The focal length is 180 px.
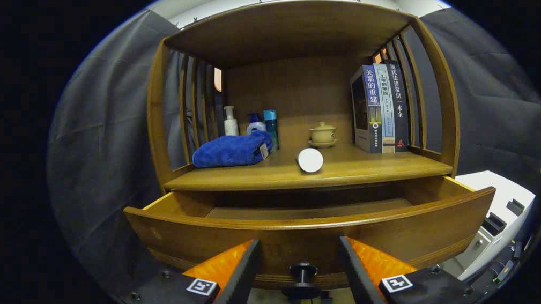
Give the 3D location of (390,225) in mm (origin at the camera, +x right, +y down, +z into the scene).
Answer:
(104, 73, 116)

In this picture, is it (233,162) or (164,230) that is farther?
(233,162)

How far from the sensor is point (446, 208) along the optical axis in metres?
0.100

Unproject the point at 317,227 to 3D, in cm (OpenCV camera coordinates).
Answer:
(3.7, 7.1, 12.8)

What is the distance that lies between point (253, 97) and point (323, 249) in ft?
1.959

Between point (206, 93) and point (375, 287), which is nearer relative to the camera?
point (375, 287)

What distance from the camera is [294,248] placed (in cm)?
13.5

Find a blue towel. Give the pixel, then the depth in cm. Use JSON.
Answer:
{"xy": [231, 150], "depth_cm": 38.6}

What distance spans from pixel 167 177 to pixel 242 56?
471 millimetres

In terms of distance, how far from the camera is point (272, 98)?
1.973ft

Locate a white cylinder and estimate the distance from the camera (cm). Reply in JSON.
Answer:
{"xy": [310, 160], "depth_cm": 25.8}

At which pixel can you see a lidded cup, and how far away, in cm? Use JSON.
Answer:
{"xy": [323, 133], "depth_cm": 49.1}

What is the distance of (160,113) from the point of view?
30.4 centimetres

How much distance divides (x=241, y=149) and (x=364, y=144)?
309mm

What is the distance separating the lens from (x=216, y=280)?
0.241 feet

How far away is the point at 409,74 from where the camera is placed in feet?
0.993

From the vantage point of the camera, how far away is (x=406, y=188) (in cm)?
31.1

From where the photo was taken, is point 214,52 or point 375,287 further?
point 214,52

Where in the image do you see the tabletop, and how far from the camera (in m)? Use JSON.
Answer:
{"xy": [370, 168], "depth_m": 0.254}

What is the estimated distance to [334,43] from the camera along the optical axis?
1.351 ft

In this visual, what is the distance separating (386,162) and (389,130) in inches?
4.75
